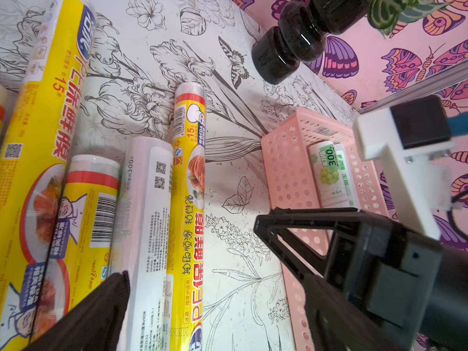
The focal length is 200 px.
Distance from the claw tips to the shallow pink perforated plastic basket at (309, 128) is estimated at 0.296m.
